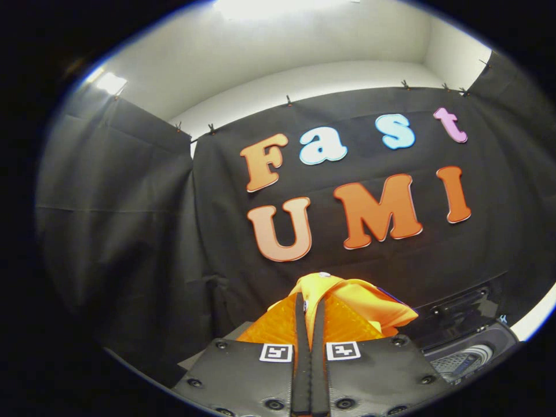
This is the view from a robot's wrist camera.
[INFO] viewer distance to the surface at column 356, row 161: 80 centimetres
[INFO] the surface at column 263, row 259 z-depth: 89 centimetres
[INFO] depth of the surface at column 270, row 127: 102 centimetres
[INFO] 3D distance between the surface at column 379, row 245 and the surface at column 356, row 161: 46 centimetres
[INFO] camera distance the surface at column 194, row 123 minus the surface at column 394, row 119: 98 centimetres
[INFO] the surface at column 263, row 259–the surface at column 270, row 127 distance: 85 centimetres
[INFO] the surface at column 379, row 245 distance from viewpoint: 70 centimetres
